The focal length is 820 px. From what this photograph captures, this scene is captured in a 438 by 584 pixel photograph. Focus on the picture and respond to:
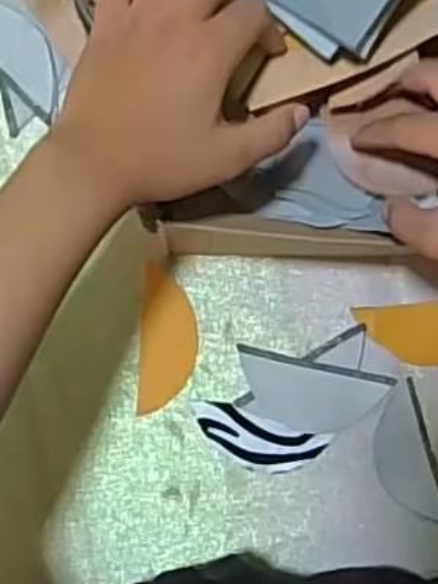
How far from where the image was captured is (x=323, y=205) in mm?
505

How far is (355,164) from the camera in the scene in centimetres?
48.8

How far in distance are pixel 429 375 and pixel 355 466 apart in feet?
0.281

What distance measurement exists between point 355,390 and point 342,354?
1.08 inches

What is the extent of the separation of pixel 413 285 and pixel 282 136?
0.209 m

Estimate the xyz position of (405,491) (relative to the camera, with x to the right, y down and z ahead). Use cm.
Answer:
(13.4, 14.2, 56.9)

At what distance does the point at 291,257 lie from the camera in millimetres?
594

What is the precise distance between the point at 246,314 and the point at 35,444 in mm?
172

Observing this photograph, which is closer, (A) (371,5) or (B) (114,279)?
(A) (371,5)

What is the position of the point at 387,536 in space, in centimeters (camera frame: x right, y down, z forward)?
(12.1, 17.5, 56.6)

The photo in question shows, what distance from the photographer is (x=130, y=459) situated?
0.564 metres

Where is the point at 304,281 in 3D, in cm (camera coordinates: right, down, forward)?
(6.1, -0.6, 59.1)

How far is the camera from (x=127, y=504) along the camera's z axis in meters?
0.559

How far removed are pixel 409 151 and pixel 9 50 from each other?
0.973ft

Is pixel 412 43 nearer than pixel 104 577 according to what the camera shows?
Yes

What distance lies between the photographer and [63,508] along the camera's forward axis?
21.89 inches

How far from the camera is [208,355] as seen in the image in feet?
1.893

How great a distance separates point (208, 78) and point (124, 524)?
1.003 ft

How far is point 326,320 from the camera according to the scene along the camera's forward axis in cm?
58.5

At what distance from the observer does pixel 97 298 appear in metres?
0.581
